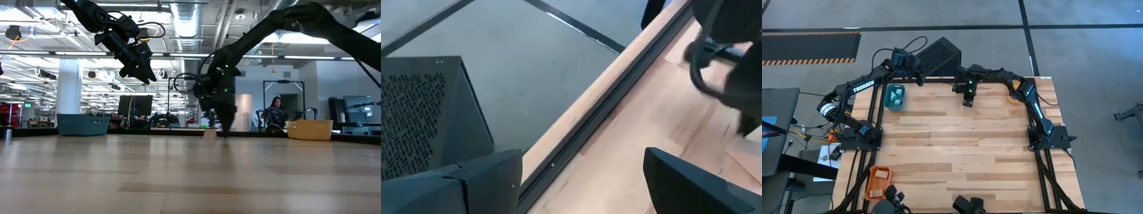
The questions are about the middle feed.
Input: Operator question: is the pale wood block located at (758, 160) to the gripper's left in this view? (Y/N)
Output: N
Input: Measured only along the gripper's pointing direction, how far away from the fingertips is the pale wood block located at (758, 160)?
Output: Approximately 18.4 centimetres.
